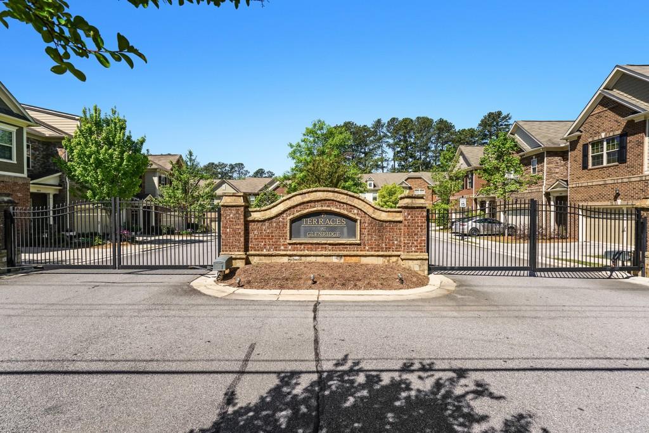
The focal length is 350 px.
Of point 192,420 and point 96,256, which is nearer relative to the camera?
point 192,420

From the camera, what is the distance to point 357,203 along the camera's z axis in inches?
425

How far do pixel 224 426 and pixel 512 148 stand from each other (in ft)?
87.8

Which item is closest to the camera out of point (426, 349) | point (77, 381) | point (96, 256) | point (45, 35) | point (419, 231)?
point (45, 35)

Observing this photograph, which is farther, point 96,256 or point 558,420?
point 96,256

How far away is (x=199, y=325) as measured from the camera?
6125 mm

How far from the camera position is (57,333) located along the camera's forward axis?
5.73 meters

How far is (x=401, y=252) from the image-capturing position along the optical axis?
35.0 ft

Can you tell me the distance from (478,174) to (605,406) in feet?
81.0

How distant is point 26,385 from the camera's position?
403 centimetres

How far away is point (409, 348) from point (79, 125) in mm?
24777

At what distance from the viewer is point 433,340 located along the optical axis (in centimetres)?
548

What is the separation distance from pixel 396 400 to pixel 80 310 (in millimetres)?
6570

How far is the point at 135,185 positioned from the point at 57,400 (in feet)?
68.9

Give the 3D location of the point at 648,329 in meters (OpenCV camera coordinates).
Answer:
(5.66, 1.97, 6.04)

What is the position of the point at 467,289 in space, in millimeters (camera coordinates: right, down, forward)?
(3760, 1918, 9102)

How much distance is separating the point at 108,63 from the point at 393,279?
810 cm

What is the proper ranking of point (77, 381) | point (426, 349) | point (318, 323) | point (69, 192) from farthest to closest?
point (69, 192), point (318, 323), point (426, 349), point (77, 381)

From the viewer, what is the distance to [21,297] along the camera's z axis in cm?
815

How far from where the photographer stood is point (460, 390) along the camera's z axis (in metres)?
3.93

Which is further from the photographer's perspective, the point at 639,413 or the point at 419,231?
the point at 419,231

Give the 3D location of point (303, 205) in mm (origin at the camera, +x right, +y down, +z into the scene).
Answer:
(-649, -360, 10906)

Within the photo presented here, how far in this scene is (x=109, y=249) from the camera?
19297 millimetres
